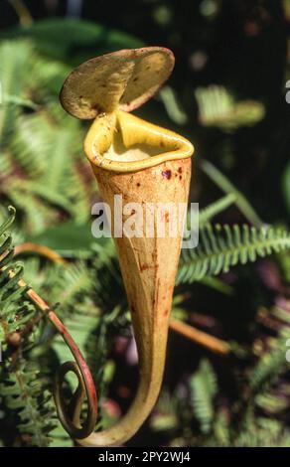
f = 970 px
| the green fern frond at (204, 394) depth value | 53.1 cm |
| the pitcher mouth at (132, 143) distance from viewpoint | 41.7 cm |
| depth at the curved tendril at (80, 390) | 40.1 cm |
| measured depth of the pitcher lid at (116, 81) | 39.7 cm |
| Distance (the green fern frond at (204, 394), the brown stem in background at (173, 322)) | 4.3 cm |
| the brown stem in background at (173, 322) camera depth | 53.2 cm |
